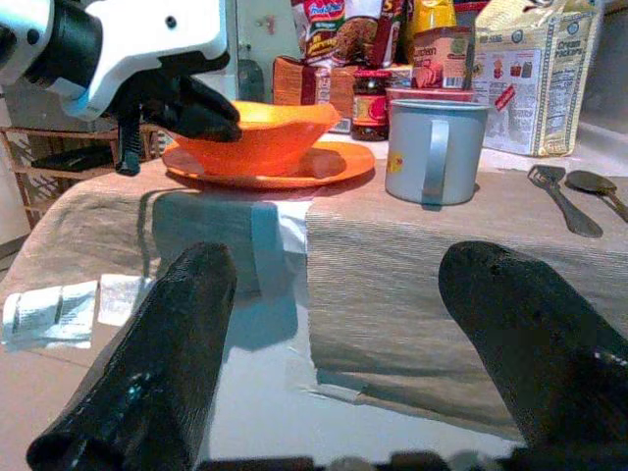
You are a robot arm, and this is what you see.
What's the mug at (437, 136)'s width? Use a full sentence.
The width of the mug at (437, 136) is 7.1 centimetres.
